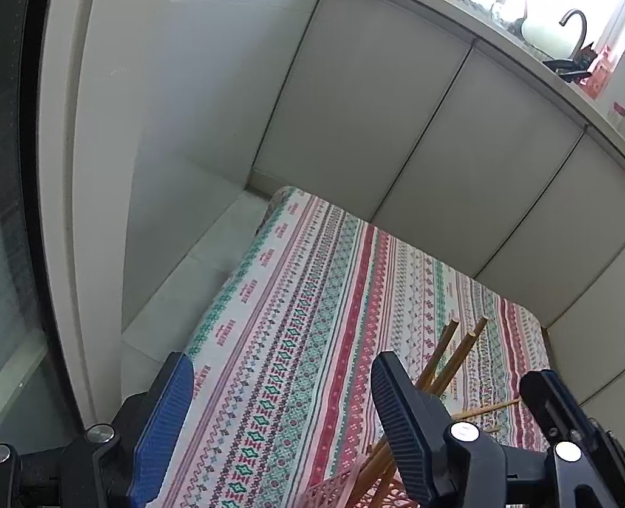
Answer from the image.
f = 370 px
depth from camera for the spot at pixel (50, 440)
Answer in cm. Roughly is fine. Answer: About 22 centimeters
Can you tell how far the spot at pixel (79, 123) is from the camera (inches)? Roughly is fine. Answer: About 5 inches
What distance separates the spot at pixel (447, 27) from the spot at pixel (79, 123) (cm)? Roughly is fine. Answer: About 95 centimeters
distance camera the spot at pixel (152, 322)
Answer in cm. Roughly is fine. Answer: About 72 centimeters
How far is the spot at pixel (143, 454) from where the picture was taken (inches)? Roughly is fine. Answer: About 3 inches
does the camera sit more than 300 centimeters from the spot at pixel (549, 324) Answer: No
